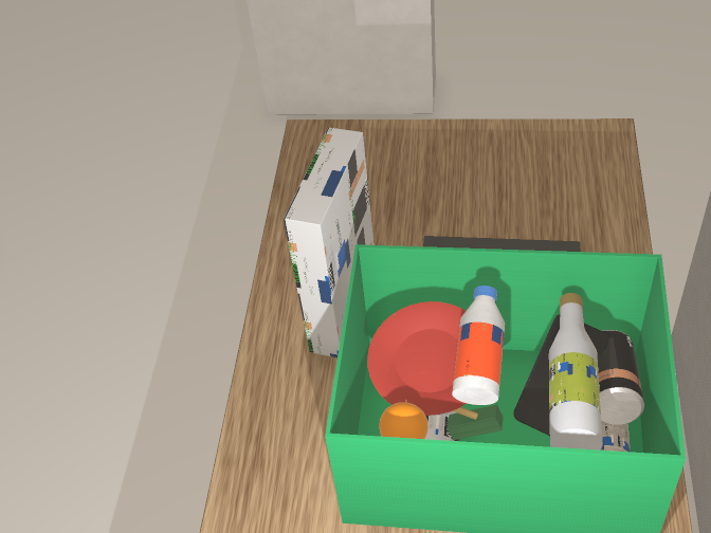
<question>Could you estimate how far the plate at (417, 356) is from the camera? Give it in meters.</question>
<answer>Around 1.27 metres</answer>
<question>the depth at the bottle at (479, 350)? Give it in meters.</question>
<answer>Around 1.19 metres</answer>
<question>How far is the box at (328, 234) from me, looking through this camera? Give it in meters.</question>
<answer>Around 1.28 metres</answer>
<question>quick q: the spot at pixel (358, 199) under 0.72 metres from the cam? Return a boolean.</question>
<answer>False</answer>
<question>How far from the camera would you say the spot at pixel (350, 458) is? Give it in meters.</question>
<answer>Around 1.15 metres</answer>
<question>whether the spot at pixel (357, 185) is farther from the viewer than the spot at pixel (242, 154)
Return a boolean.</question>
<answer>False</answer>
